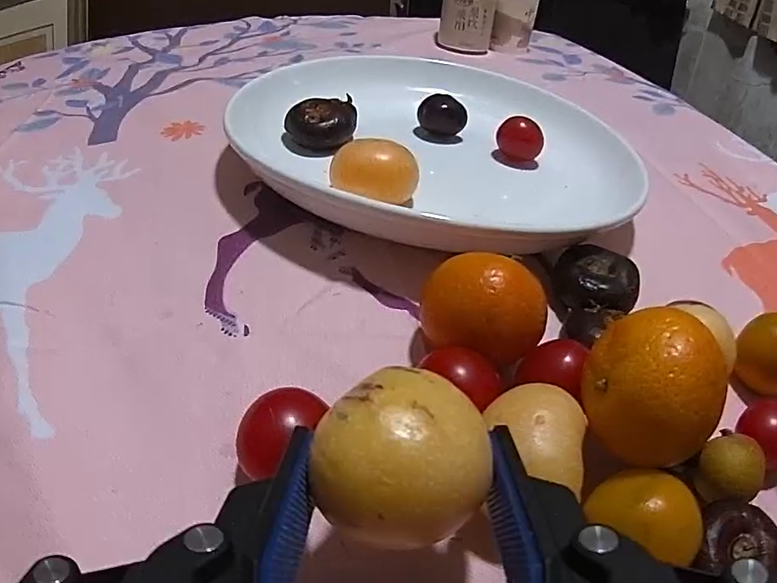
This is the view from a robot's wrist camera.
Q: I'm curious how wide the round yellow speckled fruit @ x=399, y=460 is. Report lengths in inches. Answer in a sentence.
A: The breadth of the round yellow speckled fruit @ x=399, y=460 is about 1.6 inches.
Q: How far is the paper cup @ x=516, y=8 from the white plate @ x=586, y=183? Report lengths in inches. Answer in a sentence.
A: The vector from the paper cup @ x=516, y=8 to the white plate @ x=586, y=183 has a length of 15.4 inches.
